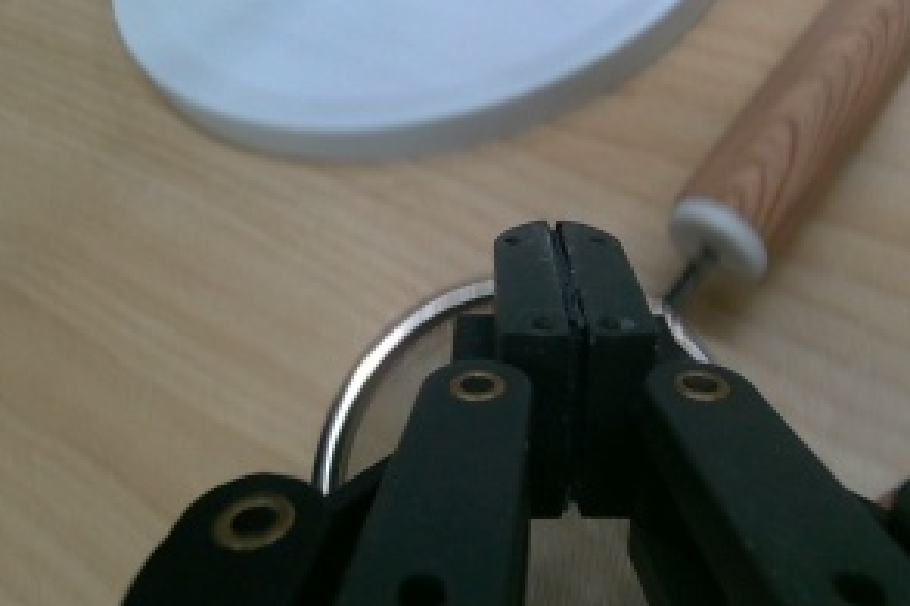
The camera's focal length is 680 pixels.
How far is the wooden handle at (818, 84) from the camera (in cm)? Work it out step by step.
Actual span ≈ 2.3 cm
Endpoints: (784, 59), (872, 123)
Span in pixels = √((872 − 784)² + (123 − 59)²) = 109 px
Depth = focal length × actual span ÷ span in pixels = 680 × 2.3 ÷ 109 = 14.3 cm
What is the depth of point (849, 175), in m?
0.151
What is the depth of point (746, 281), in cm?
14.2
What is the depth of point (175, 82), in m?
0.188
